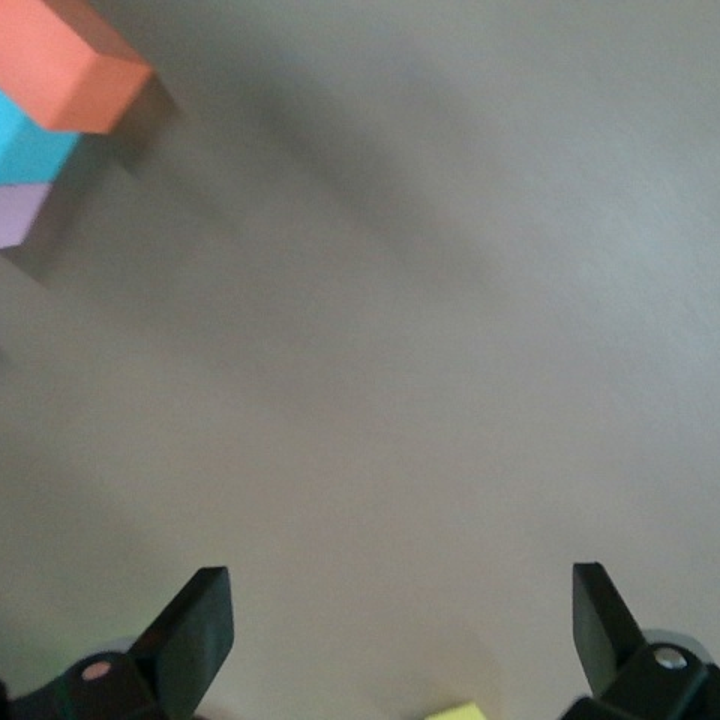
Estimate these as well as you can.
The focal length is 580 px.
Tell the distance of the fingers tips to the orange block at <53, 53>.
Answer: The fingertips are 37.0 centimeters from the orange block at <53, 53>.
Depth estimate for the light blue block at <3, 149>, please.
Answer: It's about 36.3 centimeters away.
What's the planar correction from the current tool axis to the light blue block at <3, 149>?
Answer: Jog 26.3 centimeters left and 17.0 centimeters up.
